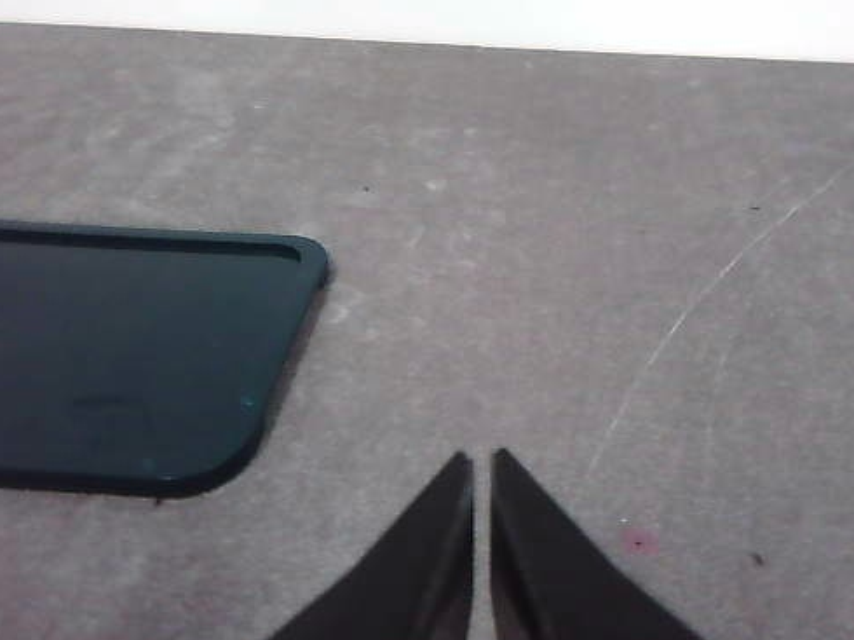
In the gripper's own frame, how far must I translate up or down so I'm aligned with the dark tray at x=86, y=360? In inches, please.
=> Down 2.7 in.
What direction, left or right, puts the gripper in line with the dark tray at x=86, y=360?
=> Left.
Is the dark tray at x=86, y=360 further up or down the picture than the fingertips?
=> Up.
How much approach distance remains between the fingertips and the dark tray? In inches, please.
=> Roughly 7.2 in.
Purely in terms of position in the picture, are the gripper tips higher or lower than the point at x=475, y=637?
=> Higher.
